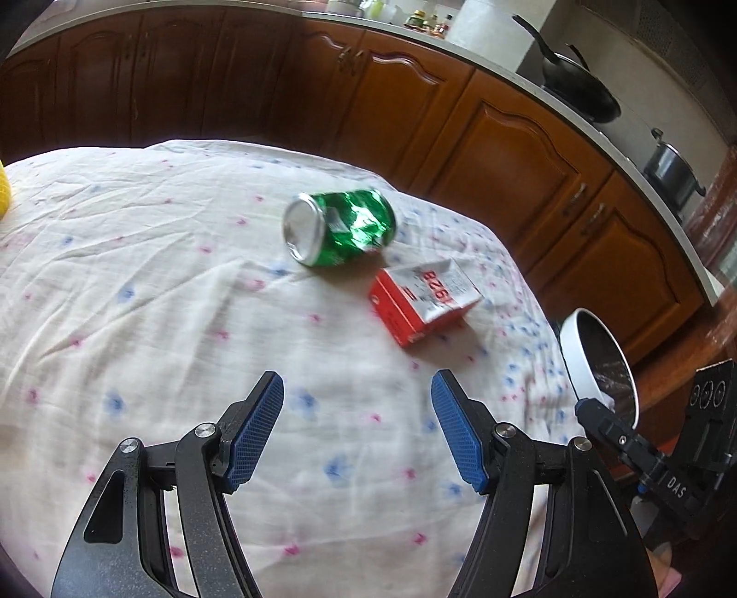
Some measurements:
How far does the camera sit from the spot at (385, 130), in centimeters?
78.6
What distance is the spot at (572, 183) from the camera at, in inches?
19.0
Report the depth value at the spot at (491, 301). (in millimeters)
258
